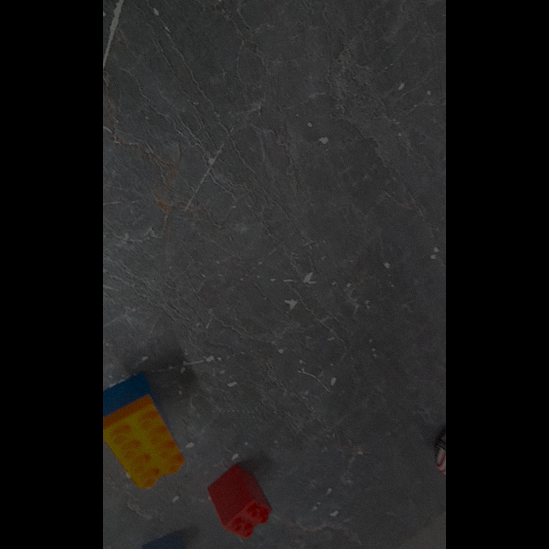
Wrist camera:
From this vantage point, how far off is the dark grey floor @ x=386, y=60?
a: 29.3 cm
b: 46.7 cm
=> a
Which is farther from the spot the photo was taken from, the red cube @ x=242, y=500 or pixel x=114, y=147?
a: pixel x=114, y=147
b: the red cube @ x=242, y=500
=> b
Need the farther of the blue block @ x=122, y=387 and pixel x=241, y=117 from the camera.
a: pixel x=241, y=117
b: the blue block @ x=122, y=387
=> b
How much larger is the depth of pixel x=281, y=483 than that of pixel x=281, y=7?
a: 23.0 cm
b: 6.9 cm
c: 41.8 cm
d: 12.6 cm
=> a
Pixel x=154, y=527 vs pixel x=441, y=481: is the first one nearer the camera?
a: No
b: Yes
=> b
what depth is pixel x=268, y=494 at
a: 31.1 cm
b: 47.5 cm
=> b
